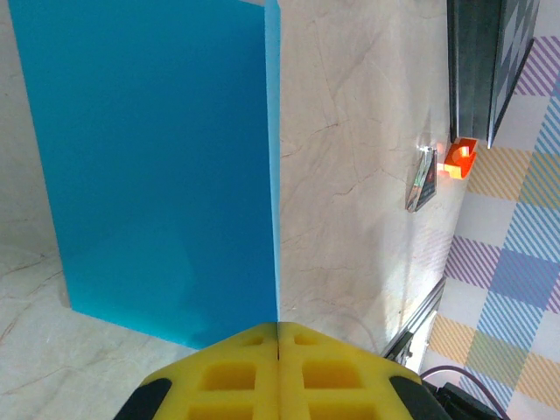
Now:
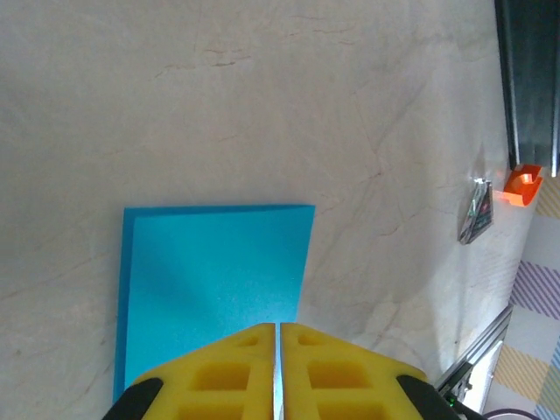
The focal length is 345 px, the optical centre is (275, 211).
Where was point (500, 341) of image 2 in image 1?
[434, 311]
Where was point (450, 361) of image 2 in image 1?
[394, 331]
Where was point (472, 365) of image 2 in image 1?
[412, 334]
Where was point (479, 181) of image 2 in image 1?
[426, 150]
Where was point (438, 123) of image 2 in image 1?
[393, 79]
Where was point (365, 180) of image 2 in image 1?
[322, 129]
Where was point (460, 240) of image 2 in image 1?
[408, 208]
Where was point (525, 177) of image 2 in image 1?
[463, 150]
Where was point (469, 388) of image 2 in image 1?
[409, 355]
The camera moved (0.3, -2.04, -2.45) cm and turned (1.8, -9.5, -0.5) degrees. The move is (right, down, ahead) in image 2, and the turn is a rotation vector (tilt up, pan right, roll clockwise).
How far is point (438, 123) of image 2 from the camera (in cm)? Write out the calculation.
In image 1: (393, 79)
Lens distortion: small
Without the rotation = (393, 79) rotated by (-1.8, 9.5, 0.5) degrees = (461, 83)
Disparity in y = 83 - 123 = -40 px
Pixels from centre = 83 - 211 = -128 px
Depth = (focal length * move down - pixels from centre * move ahead) / disparity = (345 * (-2.04) - (-128) * (-2.45)) / (-40) = (-703.8 - 313.6) / (-40) = -1017.4 / (-40) = 25.4 cm
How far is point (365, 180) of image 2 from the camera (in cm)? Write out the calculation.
In image 1: (322, 129)
Lens distortion: small
Without the rotation = (322, 129) rotated by (-1.8, 9.5, 0.5) degrees = (382, 138)
Disparity in y = 138 - 180 = -42 px
Pixels from centre = 138 - 211 = -73 px
Depth = (focal length * move down - pixels from centre * move ahead) / disparity = (345 * (-2.04) - (-73) * (-2.45)) / (-42) = (-703.8 - 178.85) / (-42) = -882.65 / (-42) = 21.0 cm
